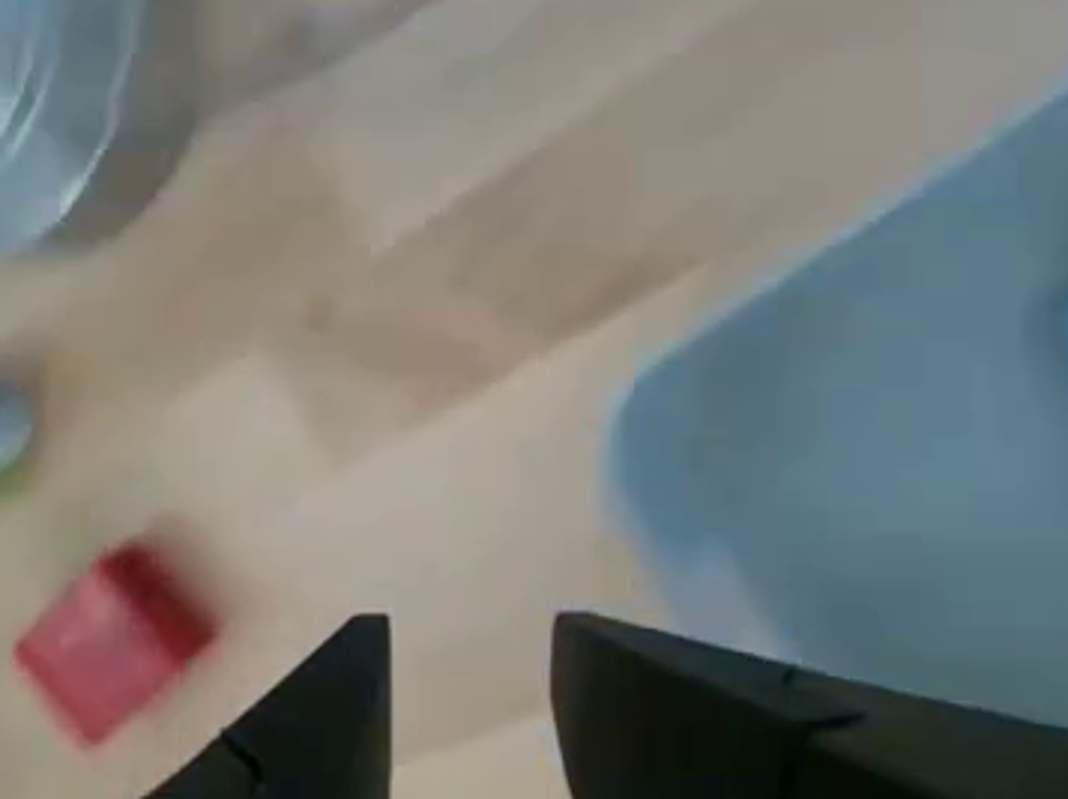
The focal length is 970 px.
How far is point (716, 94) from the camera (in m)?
0.23
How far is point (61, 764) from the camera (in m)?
0.38
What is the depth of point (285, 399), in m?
0.30
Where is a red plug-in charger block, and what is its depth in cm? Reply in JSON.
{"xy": [118, 635], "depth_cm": 31.3}
